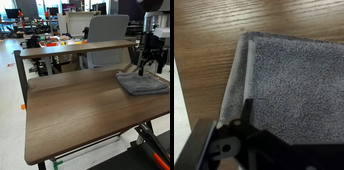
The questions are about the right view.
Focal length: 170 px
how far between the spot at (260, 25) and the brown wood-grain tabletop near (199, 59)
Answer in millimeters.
90
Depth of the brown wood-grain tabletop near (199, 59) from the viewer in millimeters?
233
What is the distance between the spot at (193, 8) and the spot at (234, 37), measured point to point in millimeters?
59
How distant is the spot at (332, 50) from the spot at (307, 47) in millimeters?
33
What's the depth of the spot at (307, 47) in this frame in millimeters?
216
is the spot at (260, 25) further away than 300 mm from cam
no
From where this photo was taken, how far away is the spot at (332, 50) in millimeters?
214
